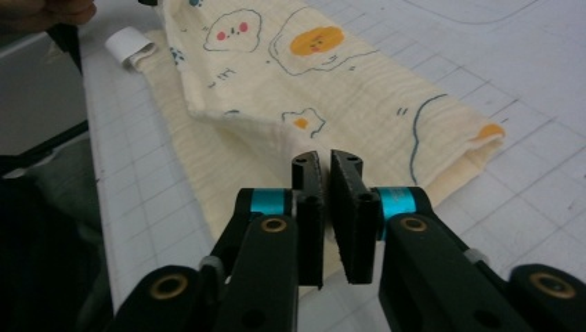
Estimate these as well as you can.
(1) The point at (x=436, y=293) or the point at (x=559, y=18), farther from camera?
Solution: The point at (x=559, y=18).
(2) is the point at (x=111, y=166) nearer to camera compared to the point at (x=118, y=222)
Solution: No.
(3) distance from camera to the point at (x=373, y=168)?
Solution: About 15.1 centimetres.
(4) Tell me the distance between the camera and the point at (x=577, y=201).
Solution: About 12.8 centimetres.
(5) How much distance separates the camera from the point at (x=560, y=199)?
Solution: About 13.0 centimetres.
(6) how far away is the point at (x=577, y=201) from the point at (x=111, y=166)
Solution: About 26.5 centimetres.
